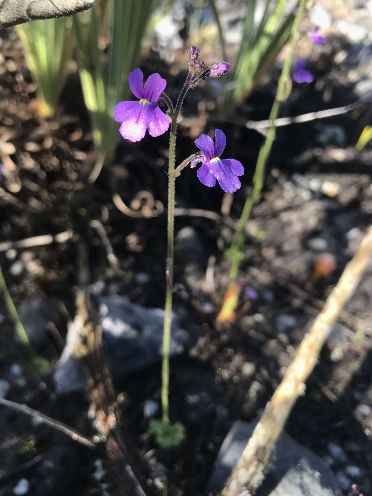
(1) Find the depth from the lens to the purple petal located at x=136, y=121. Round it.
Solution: 12 cm
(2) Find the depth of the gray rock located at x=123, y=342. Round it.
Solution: 20 cm
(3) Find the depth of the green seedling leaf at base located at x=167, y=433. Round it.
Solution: 17 cm
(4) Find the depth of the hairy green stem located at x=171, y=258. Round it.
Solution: 14 cm
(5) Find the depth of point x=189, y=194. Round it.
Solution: 26 cm
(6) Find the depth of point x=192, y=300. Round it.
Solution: 22 cm
